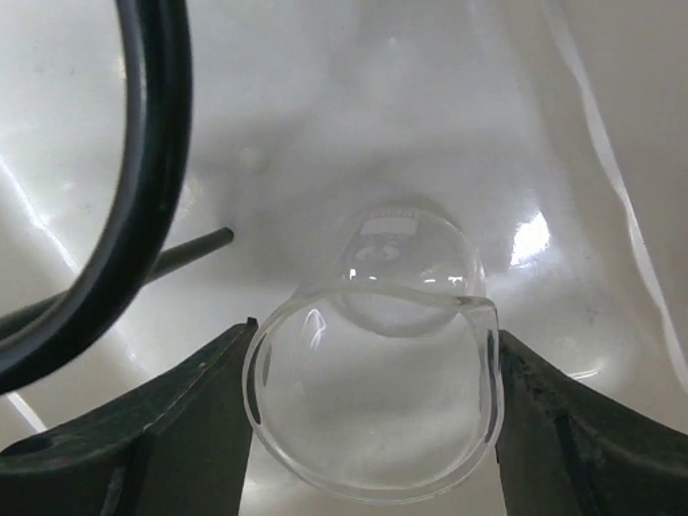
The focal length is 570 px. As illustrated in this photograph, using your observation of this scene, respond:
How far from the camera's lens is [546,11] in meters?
0.153

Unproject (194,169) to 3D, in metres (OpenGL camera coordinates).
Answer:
(-0.047, 0.028, -0.184)

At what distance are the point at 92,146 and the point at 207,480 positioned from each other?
12.4 cm

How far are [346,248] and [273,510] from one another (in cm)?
11.4

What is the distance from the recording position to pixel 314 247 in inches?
7.44

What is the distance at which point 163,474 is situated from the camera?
84mm

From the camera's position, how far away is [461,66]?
0.527 ft

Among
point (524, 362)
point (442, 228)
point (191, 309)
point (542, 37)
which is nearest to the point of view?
point (524, 362)

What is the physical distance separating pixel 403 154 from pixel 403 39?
33mm

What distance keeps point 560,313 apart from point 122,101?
15.3cm

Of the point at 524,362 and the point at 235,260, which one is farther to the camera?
the point at 235,260

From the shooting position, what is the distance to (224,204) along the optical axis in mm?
187

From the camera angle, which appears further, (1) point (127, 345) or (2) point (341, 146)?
(1) point (127, 345)

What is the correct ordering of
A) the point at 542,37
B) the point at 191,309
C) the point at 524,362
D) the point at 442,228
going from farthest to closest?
the point at 191,309 → the point at 442,228 → the point at 542,37 → the point at 524,362

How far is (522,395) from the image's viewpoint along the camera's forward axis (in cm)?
10.9

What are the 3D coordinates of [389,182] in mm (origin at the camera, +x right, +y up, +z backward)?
(14, 23, -177)

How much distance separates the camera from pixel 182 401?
0.095m

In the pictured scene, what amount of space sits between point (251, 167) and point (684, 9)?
0.132 metres

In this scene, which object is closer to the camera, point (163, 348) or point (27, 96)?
point (27, 96)

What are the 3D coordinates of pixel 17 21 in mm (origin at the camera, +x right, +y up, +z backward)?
(-95, 69, -174)

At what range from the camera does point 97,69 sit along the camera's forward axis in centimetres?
17.6

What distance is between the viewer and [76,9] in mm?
171
